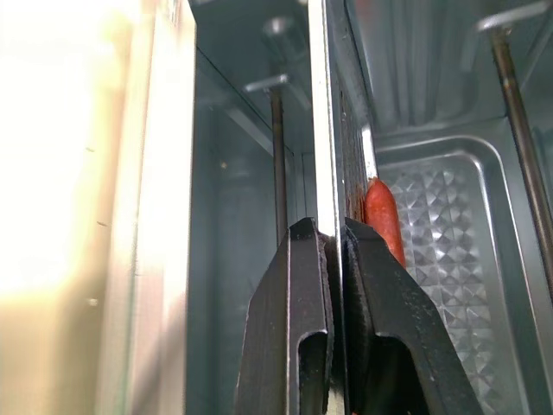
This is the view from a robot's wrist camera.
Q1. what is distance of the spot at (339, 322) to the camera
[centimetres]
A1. ~7.2 centimetres.

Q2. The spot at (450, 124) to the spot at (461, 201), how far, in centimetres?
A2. ~6.0 centimetres.

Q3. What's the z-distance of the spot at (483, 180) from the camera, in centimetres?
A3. ~25.2 centimetres.

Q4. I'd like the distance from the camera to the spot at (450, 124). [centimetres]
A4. ~25.7 centimetres.

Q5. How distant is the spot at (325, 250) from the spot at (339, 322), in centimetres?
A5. ~1.6 centimetres.

